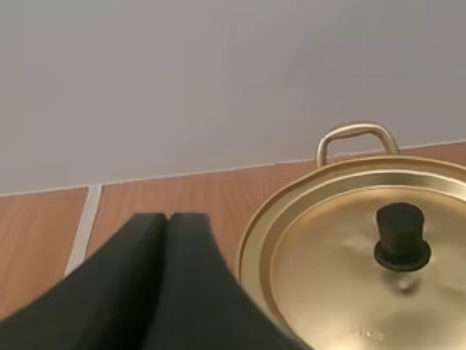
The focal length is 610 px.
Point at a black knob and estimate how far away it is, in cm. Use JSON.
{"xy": [400, 251], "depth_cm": 29.8}
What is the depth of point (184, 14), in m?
0.46
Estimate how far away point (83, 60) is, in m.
0.48
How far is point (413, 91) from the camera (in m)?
0.50
